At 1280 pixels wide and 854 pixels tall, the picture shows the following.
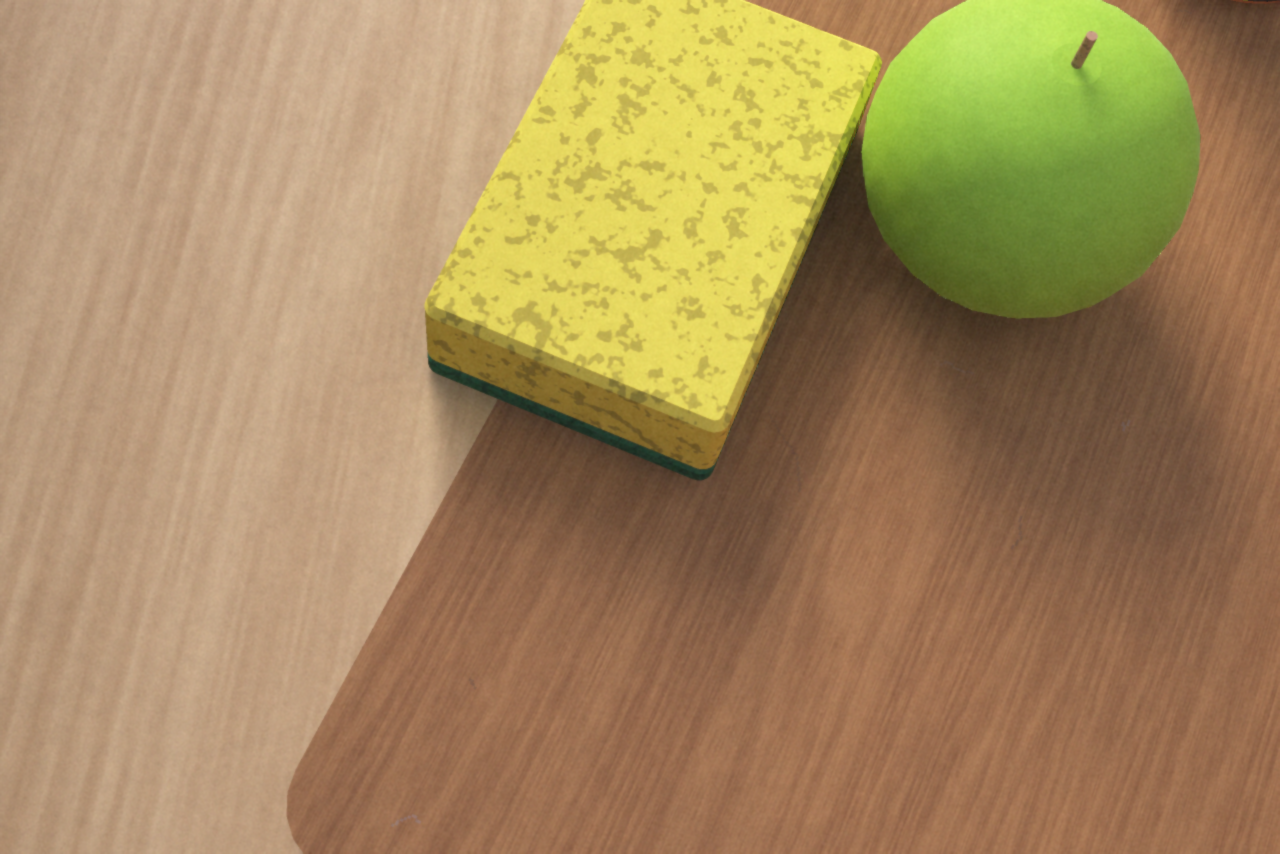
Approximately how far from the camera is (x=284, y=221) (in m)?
0.415

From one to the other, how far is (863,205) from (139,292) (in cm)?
18.1

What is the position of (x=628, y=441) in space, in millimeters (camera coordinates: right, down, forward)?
(-3, 3, 393)

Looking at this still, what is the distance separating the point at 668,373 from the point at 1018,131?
0.302 ft

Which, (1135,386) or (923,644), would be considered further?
(1135,386)

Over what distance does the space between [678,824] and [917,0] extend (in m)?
0.234

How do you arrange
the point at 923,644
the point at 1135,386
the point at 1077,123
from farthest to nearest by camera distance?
1. the point at 1135,386
2. the point at 923,644
3. the point at 1077,123

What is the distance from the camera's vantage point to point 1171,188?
0.373 m

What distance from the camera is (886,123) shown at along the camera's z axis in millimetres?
384

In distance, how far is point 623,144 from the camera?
0.395m

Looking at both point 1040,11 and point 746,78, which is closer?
point 1040,11

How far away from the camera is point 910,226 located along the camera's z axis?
1.258 feet

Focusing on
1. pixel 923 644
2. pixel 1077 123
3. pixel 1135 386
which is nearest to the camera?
pixel 1077 123

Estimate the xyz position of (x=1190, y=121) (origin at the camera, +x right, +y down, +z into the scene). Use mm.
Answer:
(124, -69, 377)

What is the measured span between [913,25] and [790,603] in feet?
0.557

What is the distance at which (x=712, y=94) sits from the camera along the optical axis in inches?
15.87

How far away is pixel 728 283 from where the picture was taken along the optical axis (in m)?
0.382

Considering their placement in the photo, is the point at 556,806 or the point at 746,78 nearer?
the point at 556,806

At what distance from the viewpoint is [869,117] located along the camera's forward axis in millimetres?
398

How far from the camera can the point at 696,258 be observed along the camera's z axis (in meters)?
0.384

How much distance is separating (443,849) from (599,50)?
190 millimetres

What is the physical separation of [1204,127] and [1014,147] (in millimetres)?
115

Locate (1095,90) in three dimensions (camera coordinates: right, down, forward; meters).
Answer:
(0.099, -0.073, 0.364)
